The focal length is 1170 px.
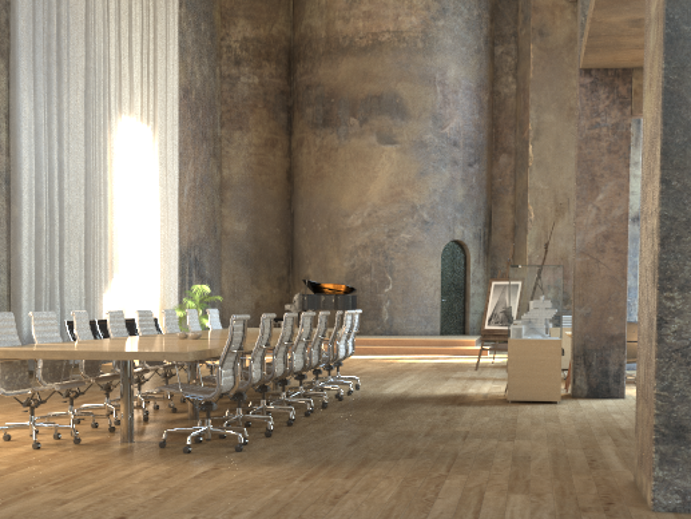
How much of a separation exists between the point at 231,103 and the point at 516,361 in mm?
17196

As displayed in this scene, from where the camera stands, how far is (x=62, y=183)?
732 inches

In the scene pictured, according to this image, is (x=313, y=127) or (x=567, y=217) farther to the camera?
(x=313, y=127)

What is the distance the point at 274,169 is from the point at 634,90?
54.0ft

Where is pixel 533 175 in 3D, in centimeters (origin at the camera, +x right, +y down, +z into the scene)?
(332, -145, 2094)

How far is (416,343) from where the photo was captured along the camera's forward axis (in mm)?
25451

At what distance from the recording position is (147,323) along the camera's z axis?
41.5 ft

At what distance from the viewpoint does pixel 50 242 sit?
59.5ft

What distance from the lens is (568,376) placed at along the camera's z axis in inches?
581

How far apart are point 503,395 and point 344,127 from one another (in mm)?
14925

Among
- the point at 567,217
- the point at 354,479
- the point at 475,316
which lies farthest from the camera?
the point at 475,316

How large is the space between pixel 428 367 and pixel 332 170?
30.0 feet

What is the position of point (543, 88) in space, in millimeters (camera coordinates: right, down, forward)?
(3462, -2952, 20981)

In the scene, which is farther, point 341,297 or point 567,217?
point 341,297

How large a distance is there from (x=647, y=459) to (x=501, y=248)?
23.0m

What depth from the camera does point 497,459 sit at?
8.34m

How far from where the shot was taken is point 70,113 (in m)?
19.0

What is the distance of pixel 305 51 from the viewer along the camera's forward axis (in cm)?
2925

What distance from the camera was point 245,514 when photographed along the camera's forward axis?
609cm

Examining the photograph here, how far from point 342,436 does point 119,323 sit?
3197 mm

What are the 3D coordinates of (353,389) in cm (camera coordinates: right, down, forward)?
(10, 167, 1494)

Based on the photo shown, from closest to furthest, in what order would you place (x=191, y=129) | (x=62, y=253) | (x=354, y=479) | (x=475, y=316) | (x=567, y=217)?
1. (x=354, y=479)
2. (x=62, y=253)
3. (x=567, y=217)
4. (x=191, y=129)
5. (x=475, y=316)

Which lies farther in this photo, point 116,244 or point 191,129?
point 191,129
